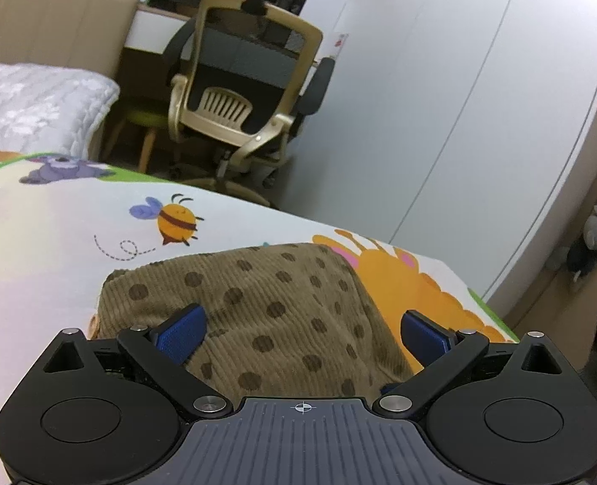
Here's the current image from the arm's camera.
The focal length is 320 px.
further back: pixel 155,91 or pixel 63,98	pixel 155,91
distance from camera to pixel 100,69 (inches)	34
pixel 298,89 distance from viewpoint (inches)	40
pixel 188,394 or pixel 477,257 farther away	pixel 477,257
viewer distance to pixel 382,145 (inches)	44
3D dist pixel 155,91 to pixel 477,257 (inches)	59
